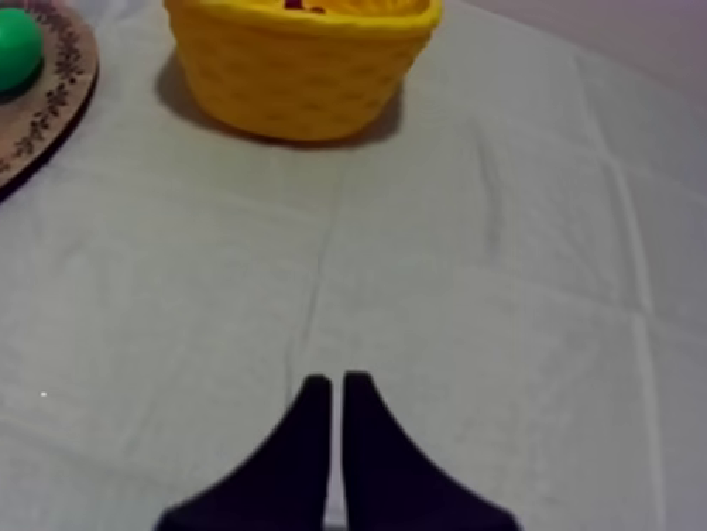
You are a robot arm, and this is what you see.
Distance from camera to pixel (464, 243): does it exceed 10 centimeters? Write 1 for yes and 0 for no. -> 1
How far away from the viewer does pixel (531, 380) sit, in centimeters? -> 29.7 centimeters
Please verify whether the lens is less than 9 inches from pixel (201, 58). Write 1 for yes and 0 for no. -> 0
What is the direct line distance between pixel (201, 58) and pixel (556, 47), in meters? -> 0.420 meters
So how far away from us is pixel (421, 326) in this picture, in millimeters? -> 304 millimeters
